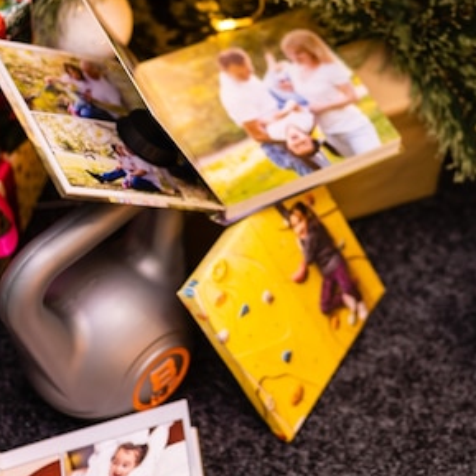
### The kettlebell handle at <48, 267> — depth (m)? Round it.
1.4 m

### What distance separates the gray kettlebell at <101, 310> from the kettlebell handle at <48, 267> (m)? Round it.
0.1 m

### Estimate depth: the gray kettlebell at <101, 310>. Answer in m. Round it.
1.5 m

